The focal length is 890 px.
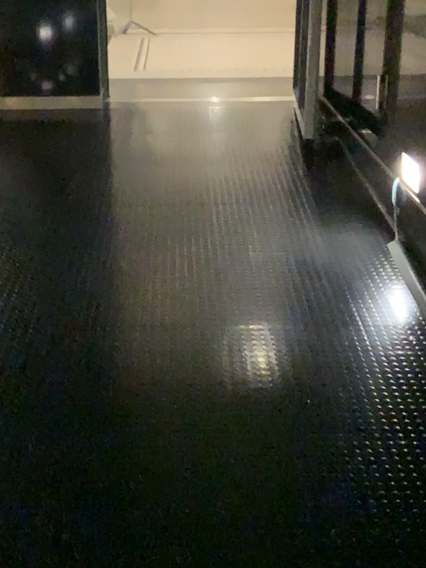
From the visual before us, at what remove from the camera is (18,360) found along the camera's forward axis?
9.63 feet

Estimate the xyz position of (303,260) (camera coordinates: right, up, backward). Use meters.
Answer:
(0.37, 0.10, -3.69)

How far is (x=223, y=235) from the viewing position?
13.0ft

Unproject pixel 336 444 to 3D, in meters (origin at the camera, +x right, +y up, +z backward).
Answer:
(0.34, -0.45, -2.56)

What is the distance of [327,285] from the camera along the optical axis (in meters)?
3.46

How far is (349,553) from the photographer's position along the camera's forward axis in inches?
85.3

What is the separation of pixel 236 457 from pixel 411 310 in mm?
1087

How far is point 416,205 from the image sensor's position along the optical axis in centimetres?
358

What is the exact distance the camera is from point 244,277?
3.55 m

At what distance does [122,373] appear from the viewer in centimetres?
286

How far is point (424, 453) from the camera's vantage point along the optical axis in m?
2.51

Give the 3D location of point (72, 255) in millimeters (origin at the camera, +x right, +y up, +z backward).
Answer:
(-593, 117, -3748)

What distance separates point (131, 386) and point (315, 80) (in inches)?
103

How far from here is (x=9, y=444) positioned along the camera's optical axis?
253 centimetres
